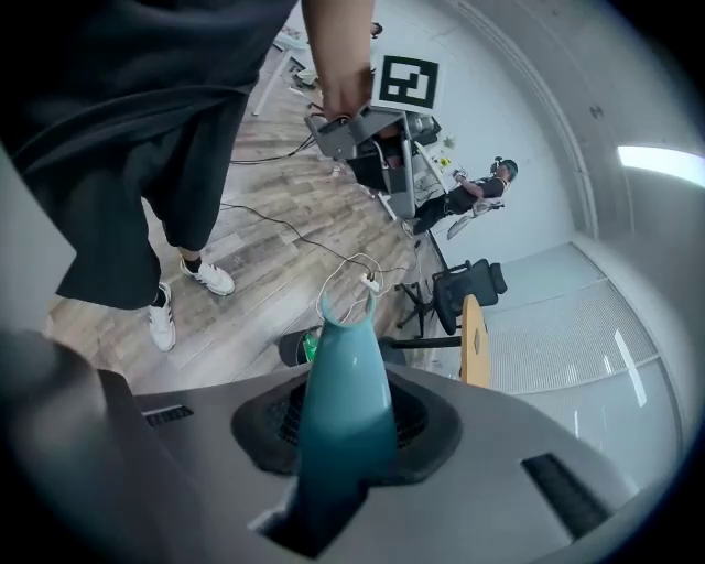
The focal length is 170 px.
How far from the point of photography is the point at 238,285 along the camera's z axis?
73.9 centimetres

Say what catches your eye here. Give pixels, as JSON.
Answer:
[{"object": "smooth teal grip", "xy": [345, 386]}]

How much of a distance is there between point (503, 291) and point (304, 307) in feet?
6.51

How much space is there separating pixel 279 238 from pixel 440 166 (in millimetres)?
2057

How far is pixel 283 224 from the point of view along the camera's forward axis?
0.99 m

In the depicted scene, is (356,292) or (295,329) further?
(356,292)

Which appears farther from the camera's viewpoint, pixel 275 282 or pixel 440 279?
pixel 440 279

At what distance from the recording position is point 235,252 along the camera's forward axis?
0.76 meters

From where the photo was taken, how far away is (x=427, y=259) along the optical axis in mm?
2521

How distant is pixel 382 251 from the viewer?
1.67 meters

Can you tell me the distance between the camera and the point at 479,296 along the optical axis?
1.53m

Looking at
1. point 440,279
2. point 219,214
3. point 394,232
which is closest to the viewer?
point 219,214

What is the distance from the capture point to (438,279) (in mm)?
1392

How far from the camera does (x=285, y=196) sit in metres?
1.05

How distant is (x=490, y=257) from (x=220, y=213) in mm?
3430

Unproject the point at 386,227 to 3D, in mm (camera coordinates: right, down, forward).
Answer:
(414, -595, 1853)

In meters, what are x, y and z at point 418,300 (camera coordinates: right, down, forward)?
(0.692, 0.216, 1.624)

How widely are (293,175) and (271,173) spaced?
0.601ft
